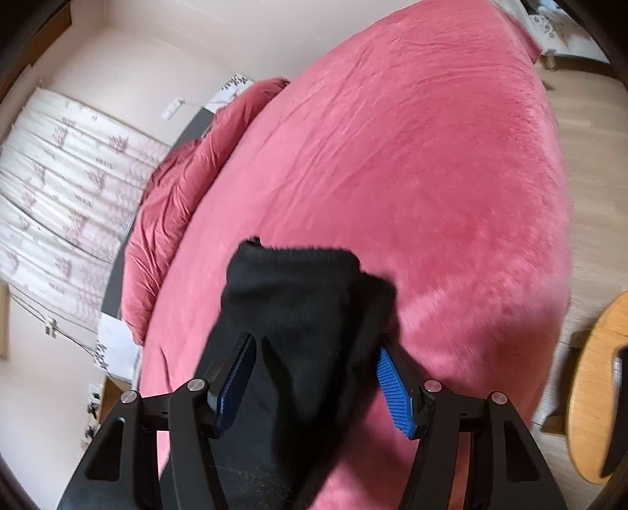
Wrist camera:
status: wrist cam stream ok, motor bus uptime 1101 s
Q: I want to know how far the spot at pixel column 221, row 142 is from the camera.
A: Close to 1.008 meters.
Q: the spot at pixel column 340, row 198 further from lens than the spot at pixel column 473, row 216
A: yes
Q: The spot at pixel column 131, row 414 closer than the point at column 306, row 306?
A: yes
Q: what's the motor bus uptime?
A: 1101 s
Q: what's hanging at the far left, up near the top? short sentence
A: It's a whitish curtain with a faint floral pattern.
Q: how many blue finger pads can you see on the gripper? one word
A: Two
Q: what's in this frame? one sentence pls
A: A black two-fingered gripper is at a dark piece of fabric on a bed with pink plush bedding, with a pale patterned curtain behind it.
